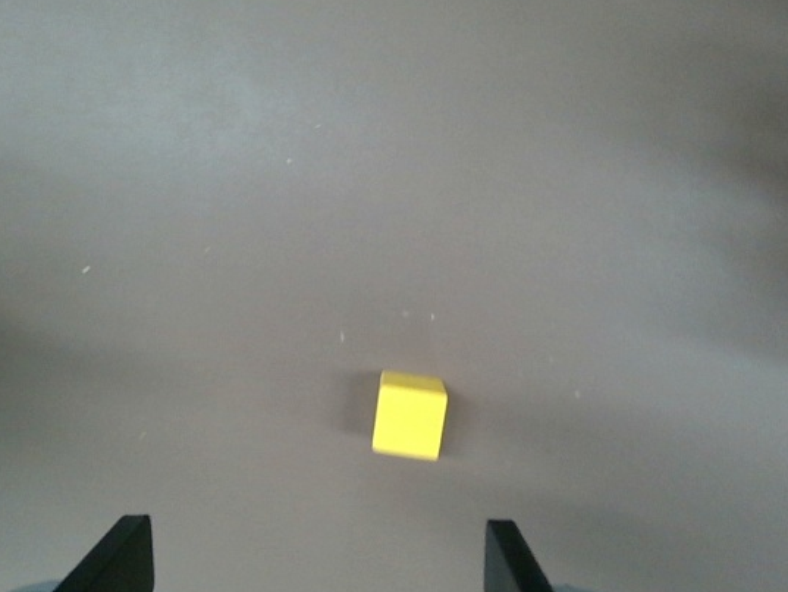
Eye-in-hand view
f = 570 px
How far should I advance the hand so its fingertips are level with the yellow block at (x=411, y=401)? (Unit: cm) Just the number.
24.1
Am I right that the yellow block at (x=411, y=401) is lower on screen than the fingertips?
no
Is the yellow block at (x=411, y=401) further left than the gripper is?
no
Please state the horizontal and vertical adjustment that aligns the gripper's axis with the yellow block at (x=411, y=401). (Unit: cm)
right 4.9 / down 2.2
